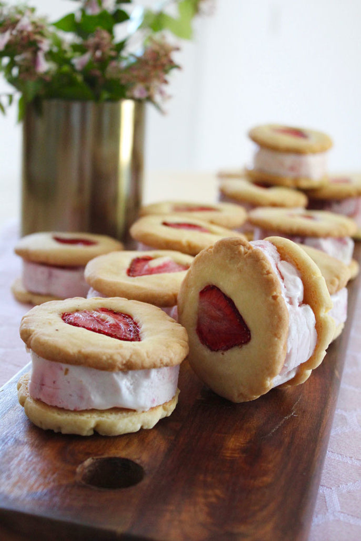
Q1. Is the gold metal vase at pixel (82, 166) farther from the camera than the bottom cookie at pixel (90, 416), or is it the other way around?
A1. gold metal vase

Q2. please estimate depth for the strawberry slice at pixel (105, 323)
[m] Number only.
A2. 0.427

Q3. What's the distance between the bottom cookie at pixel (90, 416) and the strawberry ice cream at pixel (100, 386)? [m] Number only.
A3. 0.014

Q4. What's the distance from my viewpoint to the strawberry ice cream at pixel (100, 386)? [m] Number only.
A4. 0.403

